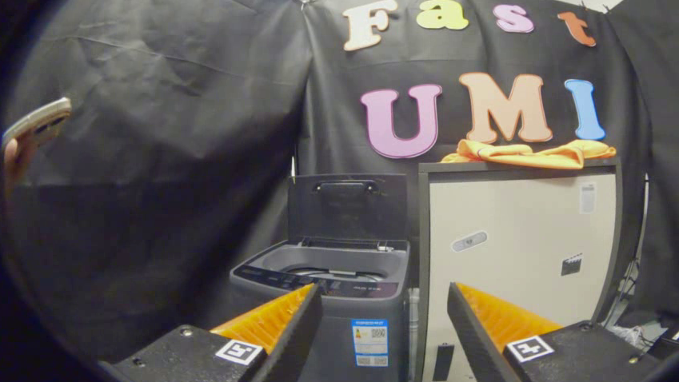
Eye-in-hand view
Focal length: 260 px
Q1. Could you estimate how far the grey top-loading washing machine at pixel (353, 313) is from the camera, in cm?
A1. Roughly 41.4 cm from the viewpoint.

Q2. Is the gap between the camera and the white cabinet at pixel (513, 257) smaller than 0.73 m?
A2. yes

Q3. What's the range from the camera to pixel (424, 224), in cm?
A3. About 37.2 cm.

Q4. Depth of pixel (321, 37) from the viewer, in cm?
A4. Roughly 95.7 cm.

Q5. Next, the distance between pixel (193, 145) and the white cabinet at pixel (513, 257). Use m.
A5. 0.729 m or so.

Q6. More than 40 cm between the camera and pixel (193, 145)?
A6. yes

